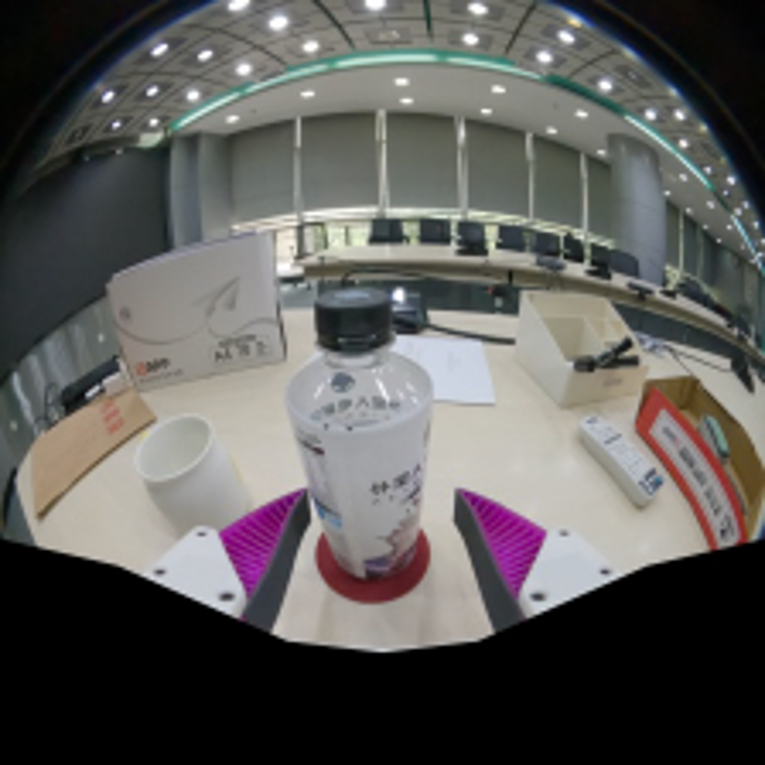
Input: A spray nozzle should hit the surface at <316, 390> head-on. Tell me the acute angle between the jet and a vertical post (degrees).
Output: 31
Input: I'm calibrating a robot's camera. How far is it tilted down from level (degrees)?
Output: 31
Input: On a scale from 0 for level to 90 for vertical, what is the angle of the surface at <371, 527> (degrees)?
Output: 89
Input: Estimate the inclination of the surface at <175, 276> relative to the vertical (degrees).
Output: 1
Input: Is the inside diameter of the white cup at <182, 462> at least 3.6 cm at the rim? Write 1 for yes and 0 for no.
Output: 1
